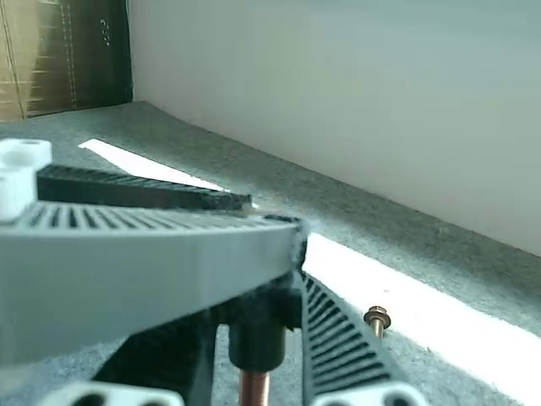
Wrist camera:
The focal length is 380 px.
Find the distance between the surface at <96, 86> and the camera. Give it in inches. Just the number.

27.8

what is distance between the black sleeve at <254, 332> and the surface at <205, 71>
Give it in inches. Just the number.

22.6

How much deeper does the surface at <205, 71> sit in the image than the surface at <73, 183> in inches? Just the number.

20.0

